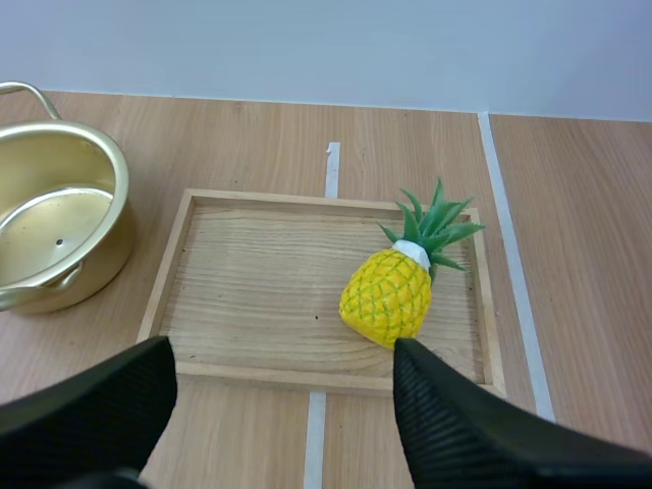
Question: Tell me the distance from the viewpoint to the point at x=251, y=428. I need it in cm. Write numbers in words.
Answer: twenty-eight centimetres

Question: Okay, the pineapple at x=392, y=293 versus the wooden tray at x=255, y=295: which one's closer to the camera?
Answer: the pineapple

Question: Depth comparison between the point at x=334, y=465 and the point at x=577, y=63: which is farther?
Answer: the point at x=577, y=63

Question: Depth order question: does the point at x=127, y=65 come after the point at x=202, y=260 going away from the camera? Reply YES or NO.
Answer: YES

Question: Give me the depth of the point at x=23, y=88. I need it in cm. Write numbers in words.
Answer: thirty-two centimetres

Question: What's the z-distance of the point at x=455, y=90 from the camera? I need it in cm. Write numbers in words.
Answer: forty-two centimetres

